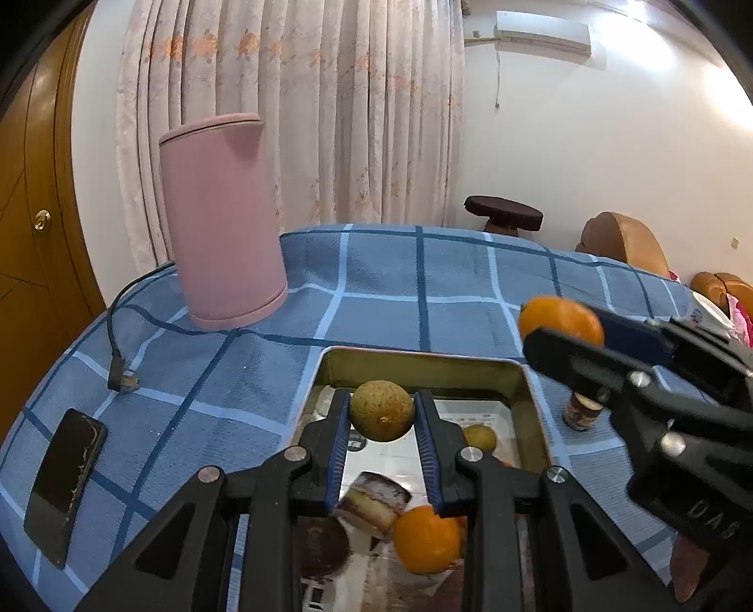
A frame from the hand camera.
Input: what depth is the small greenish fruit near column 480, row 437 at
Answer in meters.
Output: About 0.170 m.
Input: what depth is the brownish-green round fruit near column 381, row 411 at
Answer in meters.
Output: About 0.103 m.
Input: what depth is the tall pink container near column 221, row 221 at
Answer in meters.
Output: About 0.239 m.
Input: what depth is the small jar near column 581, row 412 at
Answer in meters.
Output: About 0.183 m.
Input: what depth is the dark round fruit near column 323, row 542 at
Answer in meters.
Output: About 0.111 m.
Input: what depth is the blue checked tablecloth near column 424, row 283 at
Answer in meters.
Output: About 0.367 m.
